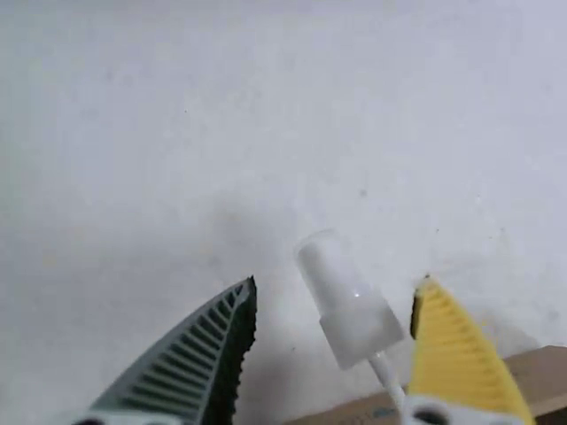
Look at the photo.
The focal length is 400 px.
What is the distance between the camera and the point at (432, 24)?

201 mm.

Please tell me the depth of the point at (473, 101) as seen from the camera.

195 mm.

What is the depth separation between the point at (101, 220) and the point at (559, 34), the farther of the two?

47 mm.

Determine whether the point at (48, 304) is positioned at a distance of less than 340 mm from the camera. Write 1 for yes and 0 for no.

1

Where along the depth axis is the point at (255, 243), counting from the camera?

168 mm.

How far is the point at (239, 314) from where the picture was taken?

111 mm.

